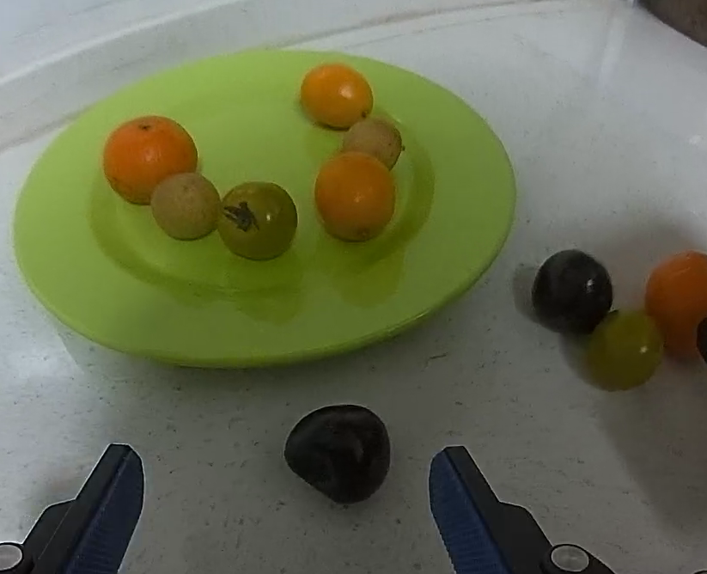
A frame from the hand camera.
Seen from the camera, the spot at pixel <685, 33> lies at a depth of 463 mm.
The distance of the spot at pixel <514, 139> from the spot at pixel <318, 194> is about 133 mm.
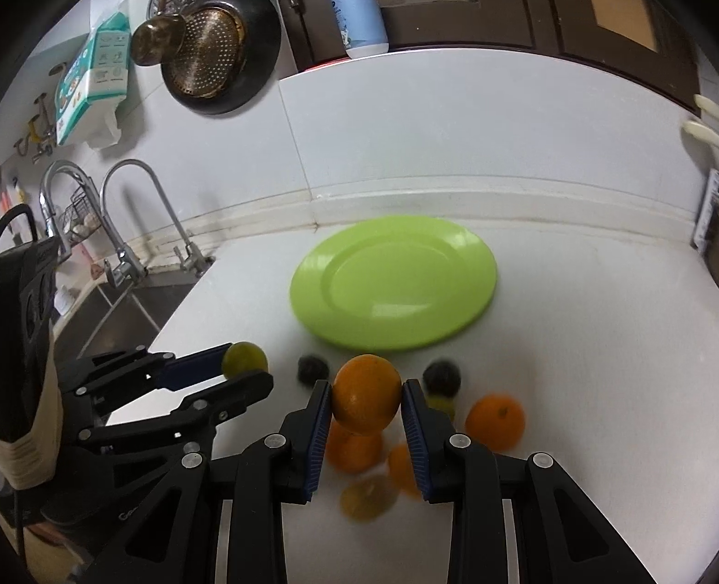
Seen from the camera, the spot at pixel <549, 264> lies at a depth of 269 mm.
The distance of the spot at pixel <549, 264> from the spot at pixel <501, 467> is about 284 mm.
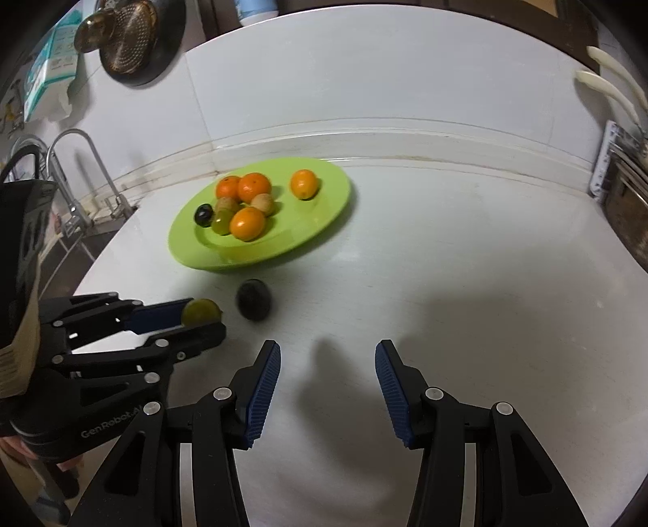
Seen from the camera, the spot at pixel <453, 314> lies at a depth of 159 mm.
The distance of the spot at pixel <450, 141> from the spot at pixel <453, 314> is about 267 mm.
